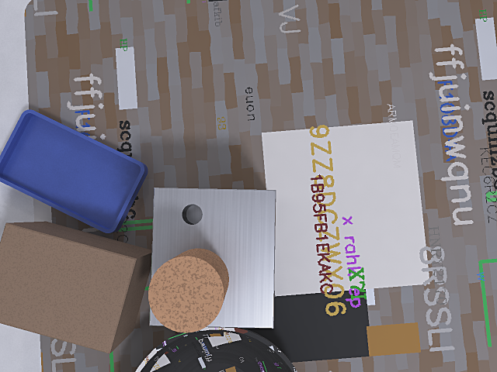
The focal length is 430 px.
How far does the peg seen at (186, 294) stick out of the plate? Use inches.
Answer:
~1.8 in.
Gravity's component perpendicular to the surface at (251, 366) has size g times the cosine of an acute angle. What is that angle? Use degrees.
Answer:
~28°.
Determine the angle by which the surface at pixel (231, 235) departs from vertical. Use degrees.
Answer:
~90°.
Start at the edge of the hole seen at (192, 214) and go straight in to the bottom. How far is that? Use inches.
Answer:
~0.6 in.
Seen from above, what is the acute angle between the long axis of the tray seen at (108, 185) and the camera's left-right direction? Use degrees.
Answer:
~26°.
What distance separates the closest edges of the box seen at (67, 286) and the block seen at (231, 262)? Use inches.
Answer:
~0.5 in.
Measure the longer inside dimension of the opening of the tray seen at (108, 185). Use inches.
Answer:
~3.7 in.
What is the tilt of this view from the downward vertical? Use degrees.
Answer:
~4°.
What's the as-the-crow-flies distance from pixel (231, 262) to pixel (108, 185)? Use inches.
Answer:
~5.0 in.
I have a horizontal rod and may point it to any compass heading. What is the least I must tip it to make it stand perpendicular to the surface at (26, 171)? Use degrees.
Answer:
~90°.
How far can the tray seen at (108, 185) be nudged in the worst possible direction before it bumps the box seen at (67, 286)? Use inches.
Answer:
~0.2 in.
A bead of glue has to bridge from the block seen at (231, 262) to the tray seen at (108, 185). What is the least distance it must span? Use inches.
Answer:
~1.0 in.
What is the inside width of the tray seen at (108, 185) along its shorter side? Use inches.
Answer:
~2.0 in.
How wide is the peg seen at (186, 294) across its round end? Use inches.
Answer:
~1.4 in.
